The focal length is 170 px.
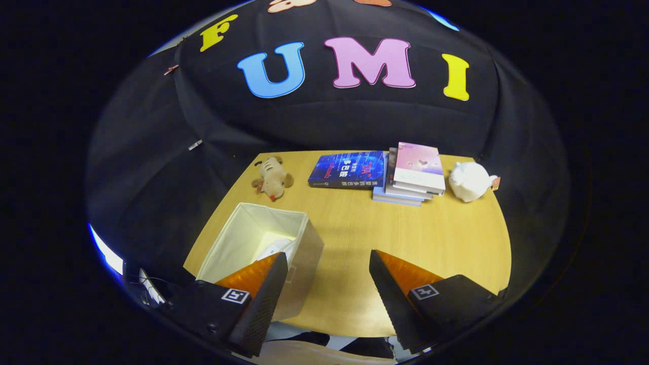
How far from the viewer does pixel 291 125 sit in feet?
2.452

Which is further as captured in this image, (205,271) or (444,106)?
(444,106)

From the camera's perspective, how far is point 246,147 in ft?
3.000

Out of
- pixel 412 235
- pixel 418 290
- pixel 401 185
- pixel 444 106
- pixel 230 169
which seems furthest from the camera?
pixel 230 169

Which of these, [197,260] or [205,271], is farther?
[197,260]

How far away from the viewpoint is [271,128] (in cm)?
77.9

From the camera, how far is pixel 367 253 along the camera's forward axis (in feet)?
1.260

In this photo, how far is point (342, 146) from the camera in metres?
0.794

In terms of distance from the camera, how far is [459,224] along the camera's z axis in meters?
0.375

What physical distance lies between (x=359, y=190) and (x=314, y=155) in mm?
362

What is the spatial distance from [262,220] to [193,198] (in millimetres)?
723

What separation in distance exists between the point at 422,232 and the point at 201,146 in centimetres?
119.8

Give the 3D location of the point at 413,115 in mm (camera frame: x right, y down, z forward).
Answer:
(375, -372, 593)

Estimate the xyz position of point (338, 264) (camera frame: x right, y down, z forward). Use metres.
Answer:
(0.026, 0.213, 0.372)

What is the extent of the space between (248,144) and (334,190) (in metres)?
0.674

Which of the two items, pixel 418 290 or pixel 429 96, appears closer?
pixel 418 290

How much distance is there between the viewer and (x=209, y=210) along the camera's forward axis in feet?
2.824

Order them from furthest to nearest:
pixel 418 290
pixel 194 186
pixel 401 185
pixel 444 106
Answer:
pixel 194 186 > pixel 444 106 > pixel 401 185 > pixel 418 290

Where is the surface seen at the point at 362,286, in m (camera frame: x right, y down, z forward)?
(0.078, 0.258, 0.316)

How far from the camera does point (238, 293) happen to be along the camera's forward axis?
0.213 ft

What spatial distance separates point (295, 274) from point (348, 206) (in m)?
0.310

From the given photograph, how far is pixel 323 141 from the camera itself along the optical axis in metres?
0.791

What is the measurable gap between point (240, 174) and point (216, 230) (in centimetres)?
58.4
